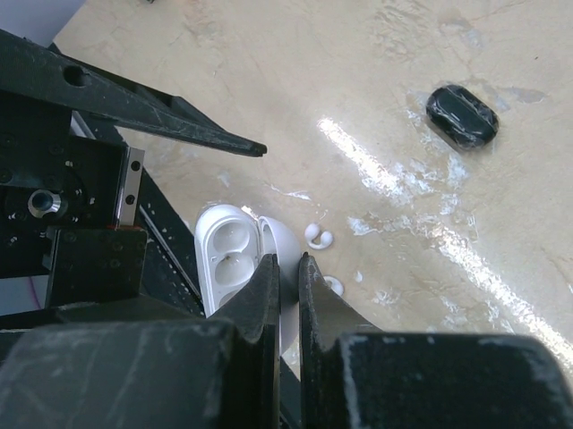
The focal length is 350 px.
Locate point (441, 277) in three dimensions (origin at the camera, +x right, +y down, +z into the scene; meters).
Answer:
(0.129, 0.050, 0.305)

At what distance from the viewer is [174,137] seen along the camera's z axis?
0.502 ft

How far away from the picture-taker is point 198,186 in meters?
0.404

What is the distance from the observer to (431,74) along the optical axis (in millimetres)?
339

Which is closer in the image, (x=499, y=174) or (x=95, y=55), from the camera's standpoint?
(x=499, y=174)

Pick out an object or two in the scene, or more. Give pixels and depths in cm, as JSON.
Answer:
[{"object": "white charging case", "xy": [224, 258], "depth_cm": 14.5}]

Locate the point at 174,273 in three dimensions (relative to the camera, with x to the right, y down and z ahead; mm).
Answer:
(-133, 59, 391)

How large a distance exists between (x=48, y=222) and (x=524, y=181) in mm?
344

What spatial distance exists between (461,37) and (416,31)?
1.70 inches

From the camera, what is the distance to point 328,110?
0.368m

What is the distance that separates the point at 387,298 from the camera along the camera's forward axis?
0.317 meters

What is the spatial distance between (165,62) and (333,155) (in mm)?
270

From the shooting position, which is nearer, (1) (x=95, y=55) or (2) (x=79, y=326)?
(2) (x=79, y=326)

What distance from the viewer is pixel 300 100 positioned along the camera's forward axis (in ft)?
1.248

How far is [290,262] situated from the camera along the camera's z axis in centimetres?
13.3

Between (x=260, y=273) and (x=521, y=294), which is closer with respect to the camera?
(x=260, y=273)

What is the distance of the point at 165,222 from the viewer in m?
0.410

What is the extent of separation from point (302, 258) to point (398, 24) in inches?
12.93
